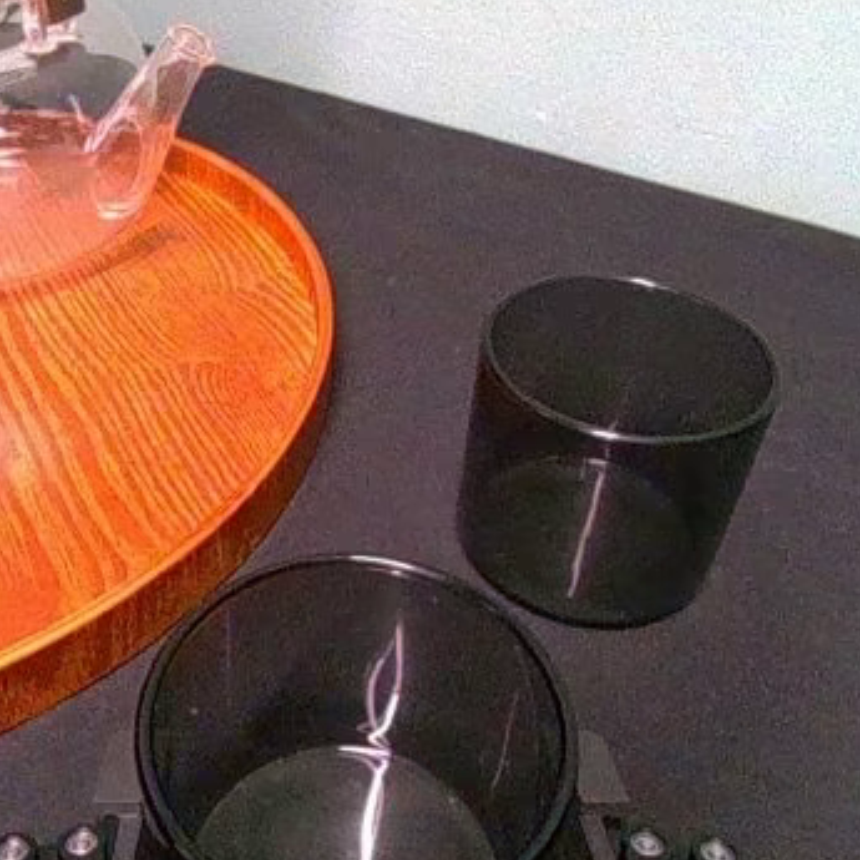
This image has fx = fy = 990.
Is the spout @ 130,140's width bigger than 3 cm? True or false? False.
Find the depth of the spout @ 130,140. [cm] 31.0 cm.
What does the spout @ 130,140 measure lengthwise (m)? 0.065 m.
